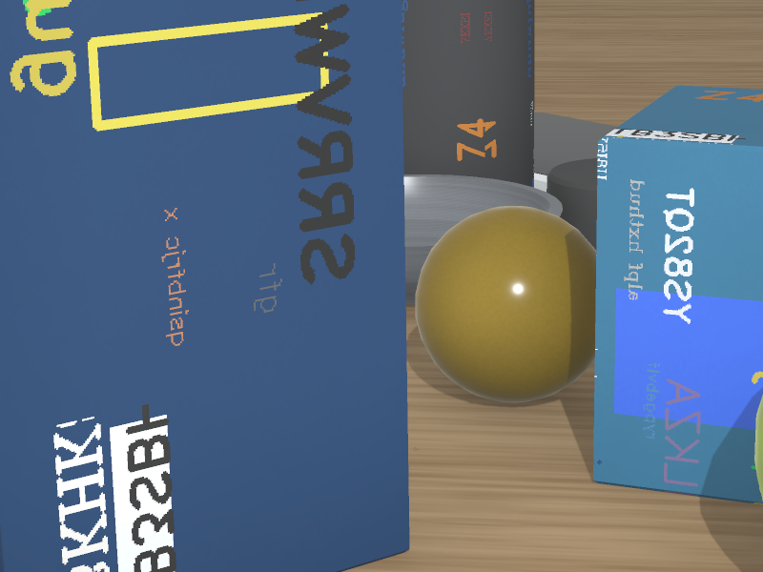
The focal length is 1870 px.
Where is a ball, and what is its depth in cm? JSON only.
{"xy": [509, 304], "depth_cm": 38.7}
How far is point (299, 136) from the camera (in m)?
0.302
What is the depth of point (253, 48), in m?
0.294
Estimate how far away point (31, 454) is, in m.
0.287
